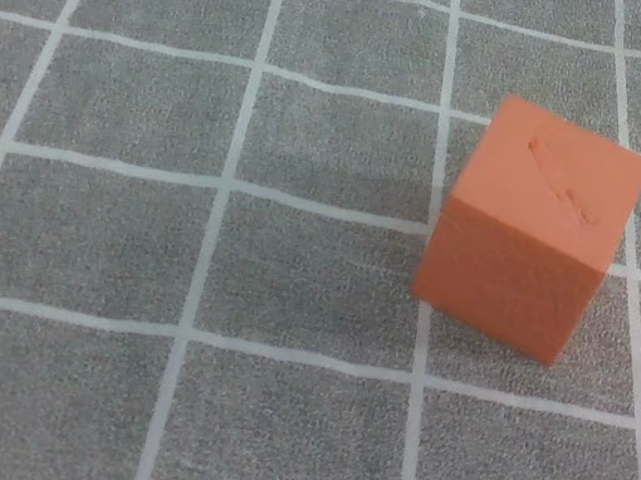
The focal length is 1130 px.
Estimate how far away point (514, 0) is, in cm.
31.8
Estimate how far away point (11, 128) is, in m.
0.244
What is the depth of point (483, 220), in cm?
21.6
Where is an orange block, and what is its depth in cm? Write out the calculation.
Location: (541, 202)
Opposite edges: (480, 329), (580, 128)
Size in the image = √((580 - 480)² + (329 - 128)²) = 225 px
Actual size ≈ 4.7 cm
Distance = focal length · actual size / size in the image = 1130 · 4.7 / 225 = 23.6 cm
